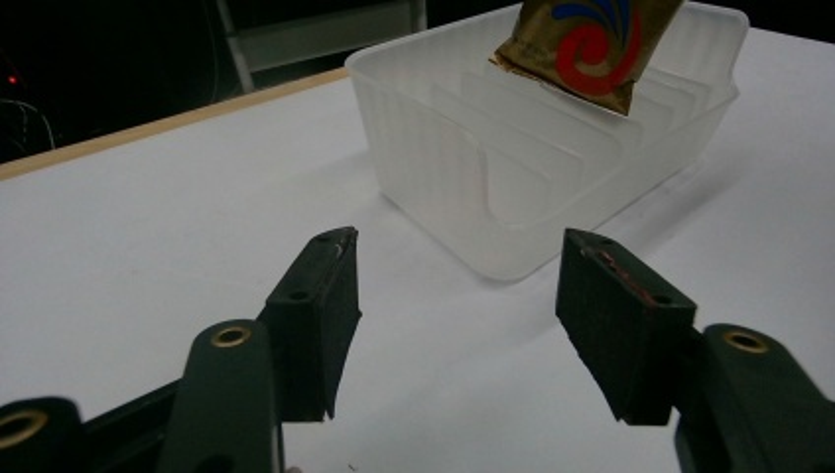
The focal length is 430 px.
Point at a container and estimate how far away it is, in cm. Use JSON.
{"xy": [463, 168], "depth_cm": 19.7}
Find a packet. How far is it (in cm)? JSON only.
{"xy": [587, 46], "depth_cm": 24.4}
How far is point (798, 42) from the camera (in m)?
0.47
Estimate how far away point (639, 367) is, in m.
0.07
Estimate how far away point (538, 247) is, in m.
0.22
